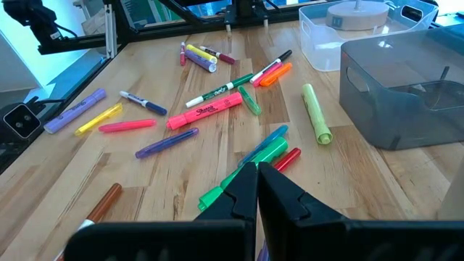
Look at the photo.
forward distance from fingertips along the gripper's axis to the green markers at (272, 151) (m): 0.149
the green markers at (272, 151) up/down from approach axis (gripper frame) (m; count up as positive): -0.061
